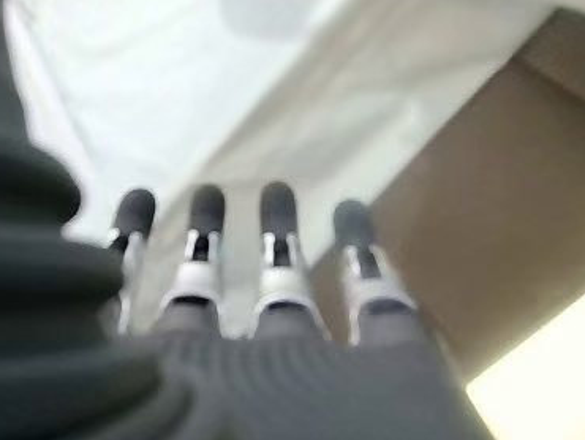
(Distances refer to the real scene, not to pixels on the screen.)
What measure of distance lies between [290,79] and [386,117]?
0.099 m

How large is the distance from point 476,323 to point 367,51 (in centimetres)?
22.9

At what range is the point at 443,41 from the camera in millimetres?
416

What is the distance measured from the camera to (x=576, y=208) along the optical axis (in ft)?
1.326

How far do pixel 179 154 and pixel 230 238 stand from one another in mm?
104

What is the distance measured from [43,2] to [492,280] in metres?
0.637

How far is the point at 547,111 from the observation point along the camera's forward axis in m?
0.413

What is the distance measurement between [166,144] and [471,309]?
27.9 centimetres

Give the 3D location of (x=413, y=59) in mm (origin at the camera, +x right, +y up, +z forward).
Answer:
(101, 136, 420)

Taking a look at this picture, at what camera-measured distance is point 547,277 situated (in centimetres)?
41.3

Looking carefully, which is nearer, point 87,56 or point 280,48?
point 280,48

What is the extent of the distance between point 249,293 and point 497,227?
0.764 ft

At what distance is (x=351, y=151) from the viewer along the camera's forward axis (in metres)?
0.457

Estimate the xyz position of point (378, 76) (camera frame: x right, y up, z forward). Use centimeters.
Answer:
(7.3, 12.2, 42.1)

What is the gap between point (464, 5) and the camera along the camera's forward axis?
0.398 metres

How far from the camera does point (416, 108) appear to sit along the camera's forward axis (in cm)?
44.4

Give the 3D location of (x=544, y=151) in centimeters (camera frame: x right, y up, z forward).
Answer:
(19.0, 5.7, 41.3)

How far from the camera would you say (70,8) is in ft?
1.879

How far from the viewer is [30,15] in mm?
639
